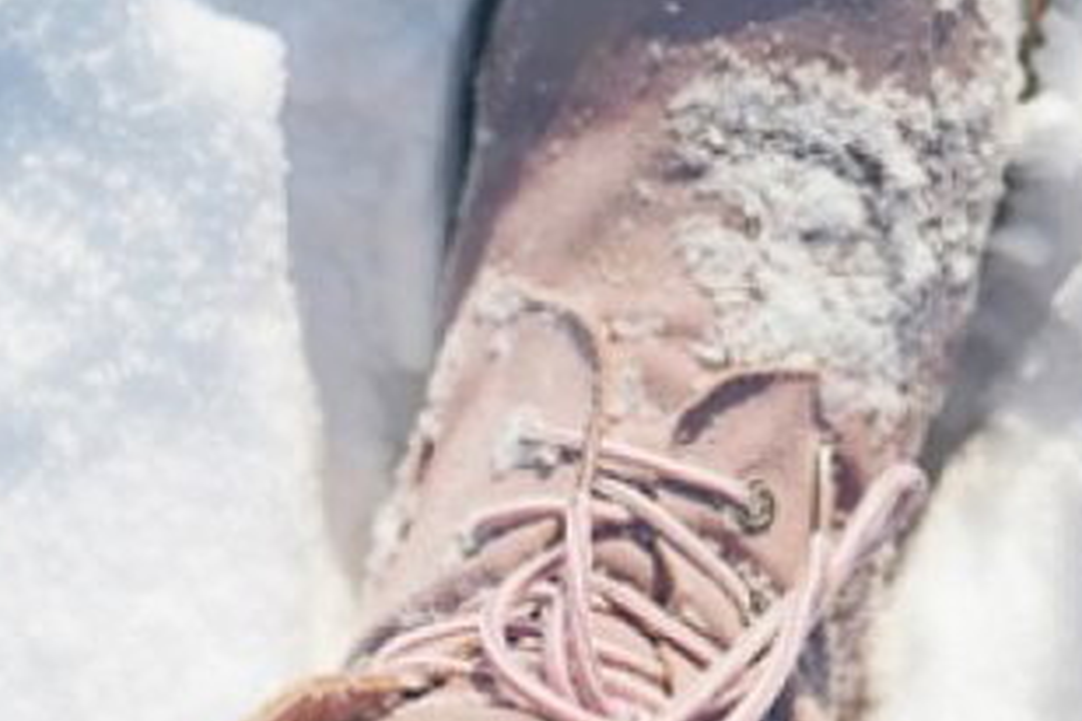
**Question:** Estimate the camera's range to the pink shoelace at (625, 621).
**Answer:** 25.7 inches.

